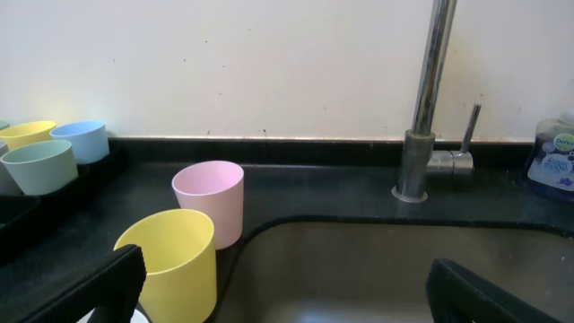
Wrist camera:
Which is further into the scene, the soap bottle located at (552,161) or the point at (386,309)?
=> The soap bottle located at (552,161).
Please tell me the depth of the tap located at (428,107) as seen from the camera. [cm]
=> 35.4 cm.
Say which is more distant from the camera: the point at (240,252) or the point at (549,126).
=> The point at (549,126).
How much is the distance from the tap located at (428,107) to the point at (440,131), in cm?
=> 15.3 cm.
